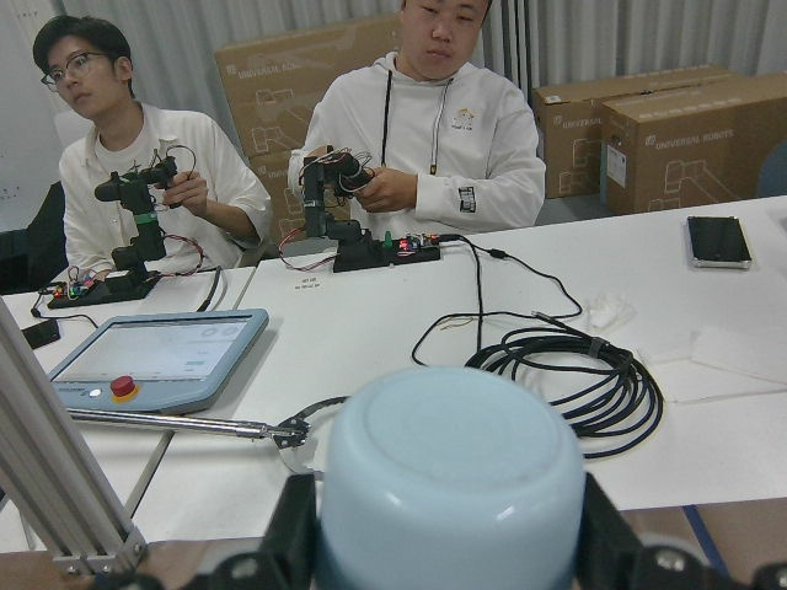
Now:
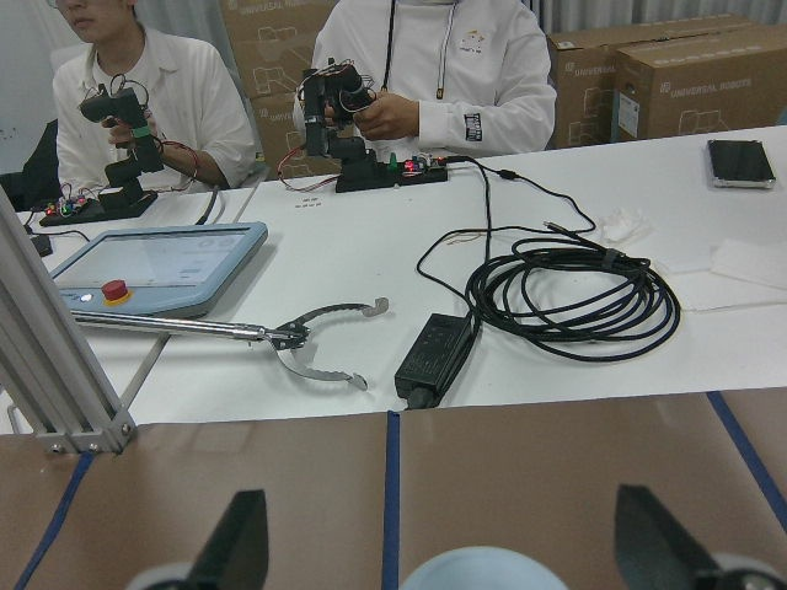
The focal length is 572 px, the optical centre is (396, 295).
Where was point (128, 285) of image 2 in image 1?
[135, 379]
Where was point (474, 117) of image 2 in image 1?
[467, 190]
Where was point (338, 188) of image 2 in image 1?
[336, 268]
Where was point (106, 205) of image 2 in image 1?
[112, 288]
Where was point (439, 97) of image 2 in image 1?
[433, 173]
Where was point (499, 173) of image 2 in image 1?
[490, 252]
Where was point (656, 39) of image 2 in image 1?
[639, 92]
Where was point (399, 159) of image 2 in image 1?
[394, 236]
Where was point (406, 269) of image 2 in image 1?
[402, 357]
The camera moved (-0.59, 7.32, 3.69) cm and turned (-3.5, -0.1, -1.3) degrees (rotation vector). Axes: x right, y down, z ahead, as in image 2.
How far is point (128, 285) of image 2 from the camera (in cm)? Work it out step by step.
In image 1: (135, 379)
Lens distortion: small
With the camera's turn undone = (135, 379) rotated by (3.5, 0.1, 1.3) degrees = (137, 338)
Shift in y = 338 - 285 = 53 px
Pixels from centre = 338 - 295 = 43 px
Depth = (focal length * move down - pixels from centre * move ahead) / shift = (572 * 7.32 - 43 * 3.69) / 53 = (4187.04 - 158.67) / 53 = 4028.37 / 53 = 76.0 cm
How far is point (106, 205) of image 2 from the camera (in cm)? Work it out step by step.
In image 1: (112, 288)
Lens distortion: small
With the camera's turn undone = (112, 288) rotated by (3.5, 0.1, 1.3) degrees = (113, 247)
Shift in y = 247 - 205 = 42 px
Pixels from centre = 247 - 295 = -48 px
Depth = (focal length * move down - pixels from centre * move ahead) / shift = (572 * 7.32 - (-48) * 3.69) / 42 = (4187.04 - (-177.12)) / 42 = 4364.16 / 42 = 103.9 cm
